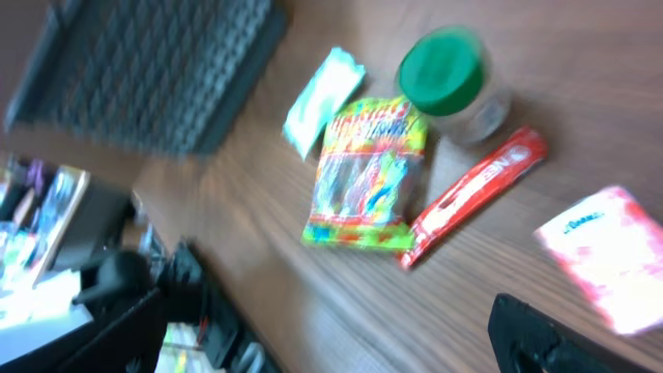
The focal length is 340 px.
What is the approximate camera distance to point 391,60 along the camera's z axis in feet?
1.31

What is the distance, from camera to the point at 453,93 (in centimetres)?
24.0

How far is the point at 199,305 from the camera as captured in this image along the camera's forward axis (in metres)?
0.43

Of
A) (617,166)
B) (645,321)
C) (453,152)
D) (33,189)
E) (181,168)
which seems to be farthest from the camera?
(33,189)

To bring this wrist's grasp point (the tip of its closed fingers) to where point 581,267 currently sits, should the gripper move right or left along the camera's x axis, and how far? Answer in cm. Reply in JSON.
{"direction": "right", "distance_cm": 15.7}

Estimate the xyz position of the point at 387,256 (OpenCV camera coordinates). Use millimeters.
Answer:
(57, 69, 324)

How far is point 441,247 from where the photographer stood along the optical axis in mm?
293

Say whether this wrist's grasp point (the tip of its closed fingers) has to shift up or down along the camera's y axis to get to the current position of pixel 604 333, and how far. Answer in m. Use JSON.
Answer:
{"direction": "down", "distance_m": 0.058}

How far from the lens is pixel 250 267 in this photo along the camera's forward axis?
0.46 meters

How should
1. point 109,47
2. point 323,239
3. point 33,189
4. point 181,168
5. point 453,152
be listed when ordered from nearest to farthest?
1. point 453,152
2. point 323,239
3. point 109,47
4. point 181,168
5. point 33,189

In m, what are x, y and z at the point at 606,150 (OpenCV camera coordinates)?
(0.198, -0.024, 0.236)

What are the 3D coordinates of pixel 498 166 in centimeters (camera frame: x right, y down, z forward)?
(14.0, -1.6, 27.4)

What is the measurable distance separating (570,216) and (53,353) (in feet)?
0.86

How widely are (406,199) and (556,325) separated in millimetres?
244

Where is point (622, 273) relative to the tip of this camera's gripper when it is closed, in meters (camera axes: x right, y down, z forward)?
(0.170, 0.016, 0.098)

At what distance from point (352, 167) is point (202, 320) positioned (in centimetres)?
28.6

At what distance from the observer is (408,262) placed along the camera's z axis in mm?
303

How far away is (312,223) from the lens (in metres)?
0.37

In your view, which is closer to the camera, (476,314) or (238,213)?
(476,314)

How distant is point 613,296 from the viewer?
0.632 ft

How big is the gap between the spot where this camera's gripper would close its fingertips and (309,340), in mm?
293

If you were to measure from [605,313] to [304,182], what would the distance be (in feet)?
1.04

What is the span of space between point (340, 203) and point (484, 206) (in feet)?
0.45

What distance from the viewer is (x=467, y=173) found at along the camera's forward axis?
290 millimetres

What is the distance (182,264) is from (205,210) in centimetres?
9.9

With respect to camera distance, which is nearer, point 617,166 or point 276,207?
point 617,166

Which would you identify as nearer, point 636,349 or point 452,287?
point 636,349
